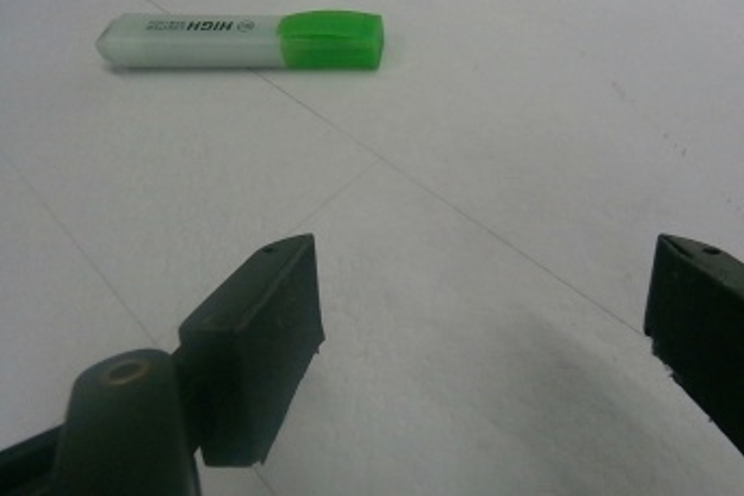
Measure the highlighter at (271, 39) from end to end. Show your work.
Real span ≈ 12.0 cm
Edge pixels: (98, 39), (382, 39)
Apparent span = 382 - 98 = 284 px
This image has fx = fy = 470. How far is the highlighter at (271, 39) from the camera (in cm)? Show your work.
Depth = focal length · real span / apparent span = 470 · 12.0 / 284 = 19.9 cm
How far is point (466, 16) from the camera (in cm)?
21.8
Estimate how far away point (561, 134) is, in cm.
17.6
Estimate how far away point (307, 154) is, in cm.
17.5
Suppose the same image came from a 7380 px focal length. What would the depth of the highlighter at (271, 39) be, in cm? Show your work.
Depth = focal length · real span / apparent span = 7380 · 12.0 / 284 = 311.8 cm
